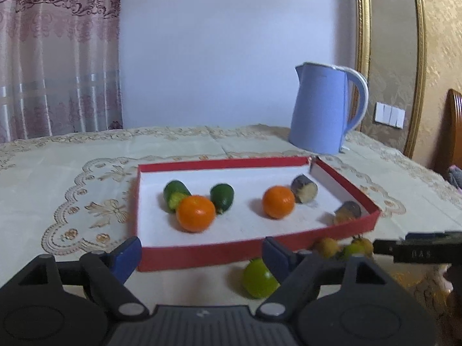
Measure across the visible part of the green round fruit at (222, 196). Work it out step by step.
Actual size ~ 3.5 cm
Endpoints: (217, 184), (228, 208)
Size in pixels = sqrt((228 - 217)**2 + (208 - 184)**2) = 26 px
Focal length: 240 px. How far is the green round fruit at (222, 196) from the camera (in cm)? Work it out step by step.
Depth = focal length * actual size / size in pixels = 240 * 3.5 / 26 = 32.3 cm
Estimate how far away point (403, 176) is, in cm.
46.0
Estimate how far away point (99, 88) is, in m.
1.165
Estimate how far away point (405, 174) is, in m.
0.474
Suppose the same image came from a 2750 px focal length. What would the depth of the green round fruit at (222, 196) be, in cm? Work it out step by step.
Depth = focal length * actual size / size in pixels = 2750 * 3.5 / 26 = 370.2 cm
